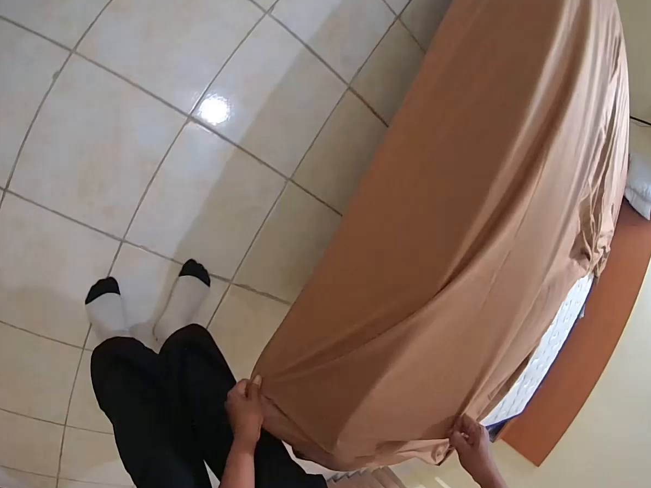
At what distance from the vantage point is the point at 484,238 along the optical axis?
0.421 meters

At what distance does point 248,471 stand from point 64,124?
71.4 cm

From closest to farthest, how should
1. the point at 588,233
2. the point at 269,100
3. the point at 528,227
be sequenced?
the point at 528,227 → the point at 269,100 → the point at 588,233

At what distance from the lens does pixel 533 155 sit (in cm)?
42.1

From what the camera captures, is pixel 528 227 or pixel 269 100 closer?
pixel 528 227

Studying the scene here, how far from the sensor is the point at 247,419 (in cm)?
44.6

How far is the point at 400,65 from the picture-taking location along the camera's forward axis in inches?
35.06

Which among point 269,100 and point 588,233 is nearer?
point 269,100

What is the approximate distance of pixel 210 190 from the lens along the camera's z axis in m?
0.724

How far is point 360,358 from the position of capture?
1.419 feet

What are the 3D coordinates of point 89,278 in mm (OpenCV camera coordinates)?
(-510, 66, 598)

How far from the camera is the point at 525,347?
0.700 meters

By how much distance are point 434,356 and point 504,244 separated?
187mm

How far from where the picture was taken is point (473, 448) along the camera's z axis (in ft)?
1.324

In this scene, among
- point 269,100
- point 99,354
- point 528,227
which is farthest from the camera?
point 269,100

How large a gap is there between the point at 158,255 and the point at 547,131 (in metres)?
0.793

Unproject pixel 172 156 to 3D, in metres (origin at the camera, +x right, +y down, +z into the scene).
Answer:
(-0.315, -0.189, 0.638)

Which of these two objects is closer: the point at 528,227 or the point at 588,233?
the point at 528,227

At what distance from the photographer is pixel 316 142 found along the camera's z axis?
0.825 metres

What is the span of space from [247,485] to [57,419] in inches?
28.02

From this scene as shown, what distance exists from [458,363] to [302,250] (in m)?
0.613

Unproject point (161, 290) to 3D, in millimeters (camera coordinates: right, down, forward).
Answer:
(-377, 102, 707)

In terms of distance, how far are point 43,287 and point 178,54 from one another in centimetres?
57.8
